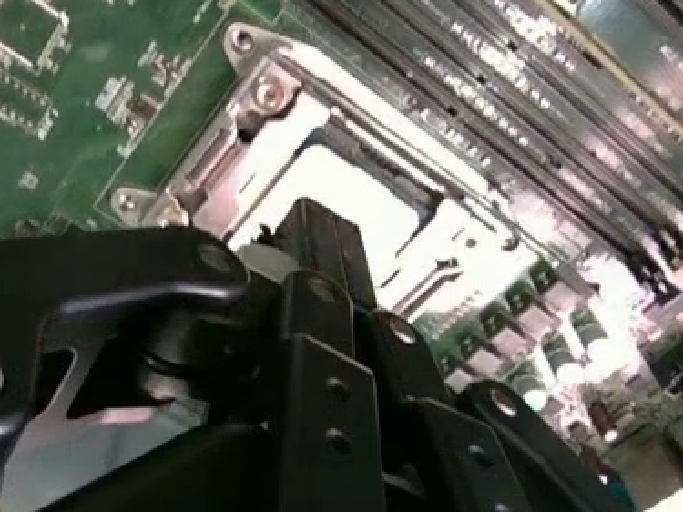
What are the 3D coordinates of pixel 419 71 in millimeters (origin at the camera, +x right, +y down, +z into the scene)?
(19, -45, 183)

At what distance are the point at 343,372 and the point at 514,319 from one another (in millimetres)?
138

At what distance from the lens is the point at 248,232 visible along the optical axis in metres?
0.199

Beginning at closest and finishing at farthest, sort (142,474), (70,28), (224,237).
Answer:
(142,474), (70,28), (224,237)

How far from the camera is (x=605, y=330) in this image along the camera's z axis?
0.229m

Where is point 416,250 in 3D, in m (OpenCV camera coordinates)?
(0.020, -0.001, 0.206)

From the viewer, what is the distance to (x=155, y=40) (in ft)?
0.583

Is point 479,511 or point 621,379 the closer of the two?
point 479,511

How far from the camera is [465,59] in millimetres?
182

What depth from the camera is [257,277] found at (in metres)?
0.122

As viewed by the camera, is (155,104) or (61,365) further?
(155,104)

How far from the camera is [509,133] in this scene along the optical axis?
7.62 inches

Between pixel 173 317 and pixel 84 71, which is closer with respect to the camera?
pixel 173 317

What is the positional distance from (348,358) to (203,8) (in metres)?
0.109

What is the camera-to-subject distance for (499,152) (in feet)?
0.645

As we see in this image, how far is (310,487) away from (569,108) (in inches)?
5.71

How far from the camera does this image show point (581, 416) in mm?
251

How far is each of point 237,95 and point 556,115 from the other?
8.1cm

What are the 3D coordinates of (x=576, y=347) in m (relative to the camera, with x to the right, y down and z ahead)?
(0.073, 0.029, 0.233)

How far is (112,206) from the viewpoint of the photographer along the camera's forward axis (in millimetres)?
201

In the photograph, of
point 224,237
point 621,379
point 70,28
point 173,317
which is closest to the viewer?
point 173,317

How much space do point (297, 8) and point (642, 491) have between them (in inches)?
7.30
